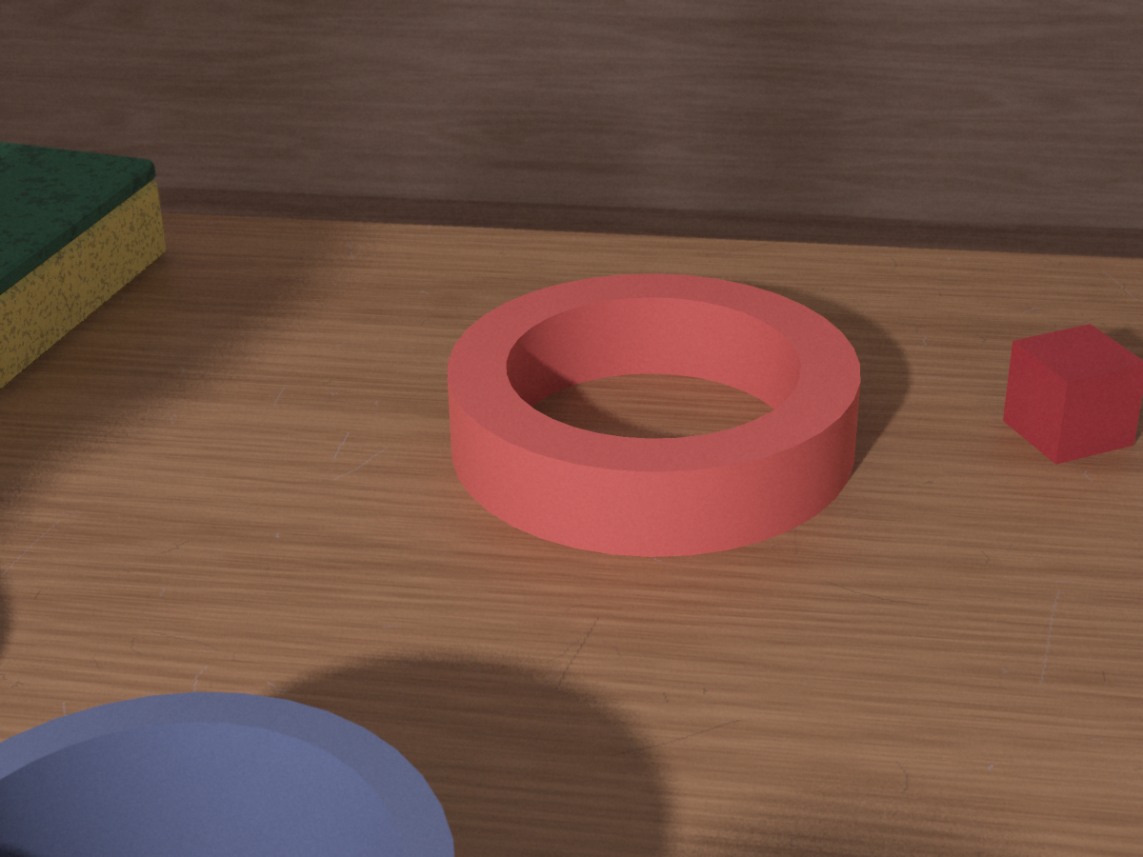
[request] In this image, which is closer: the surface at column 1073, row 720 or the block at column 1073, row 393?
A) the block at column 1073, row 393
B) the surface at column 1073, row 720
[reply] B)
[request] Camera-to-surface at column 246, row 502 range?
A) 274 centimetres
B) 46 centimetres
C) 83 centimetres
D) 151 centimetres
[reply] B)
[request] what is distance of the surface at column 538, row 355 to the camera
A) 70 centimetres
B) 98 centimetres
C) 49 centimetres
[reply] C)
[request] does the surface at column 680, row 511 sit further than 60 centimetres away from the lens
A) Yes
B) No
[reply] B)
